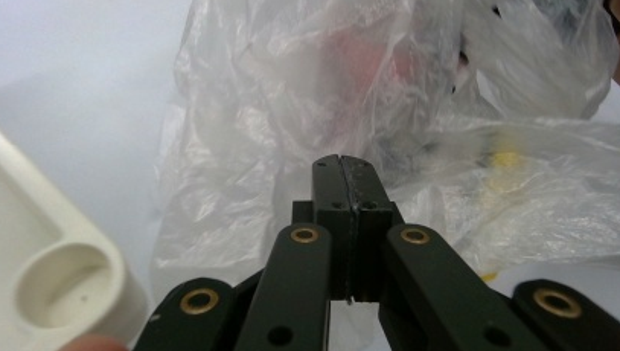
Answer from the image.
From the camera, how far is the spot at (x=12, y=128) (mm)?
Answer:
about 167 millimeters
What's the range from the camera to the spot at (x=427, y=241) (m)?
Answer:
about 0.071 meters
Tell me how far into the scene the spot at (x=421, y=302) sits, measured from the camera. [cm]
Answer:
about 5.7 centimeters
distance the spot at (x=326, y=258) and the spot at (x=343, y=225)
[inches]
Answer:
about 0.6 inches
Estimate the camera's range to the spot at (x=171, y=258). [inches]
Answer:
about 5.3 inches
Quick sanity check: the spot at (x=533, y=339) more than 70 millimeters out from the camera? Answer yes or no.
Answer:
no
